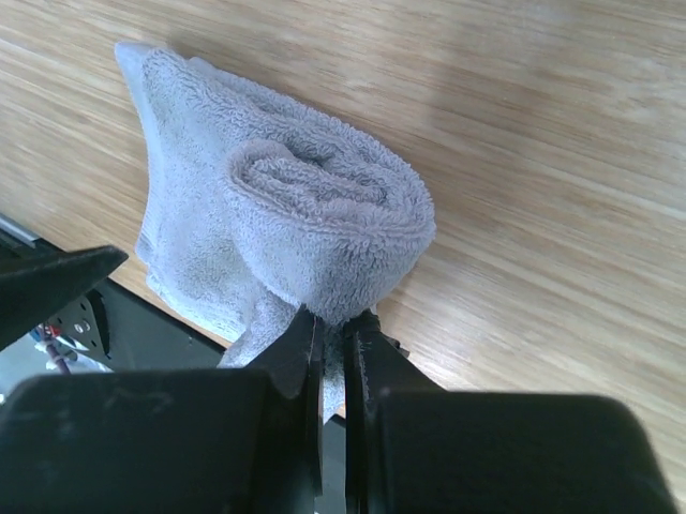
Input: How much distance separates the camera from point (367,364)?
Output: About 8.4 centimeters.
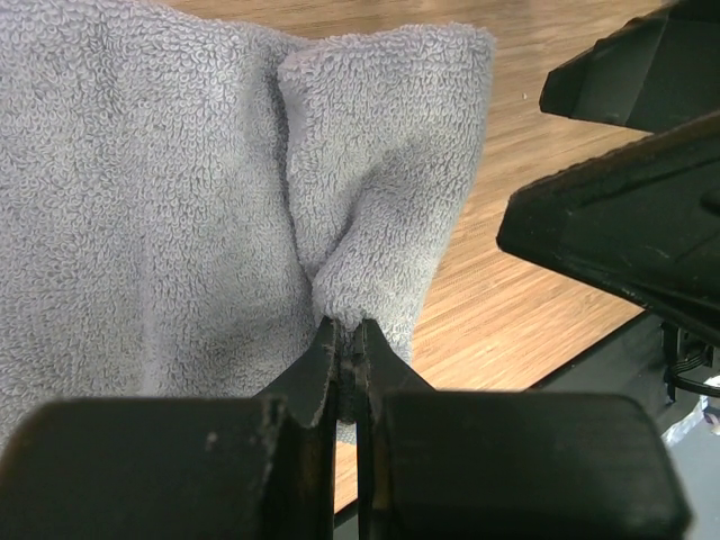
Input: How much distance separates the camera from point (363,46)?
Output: About 11.7 centimeters.
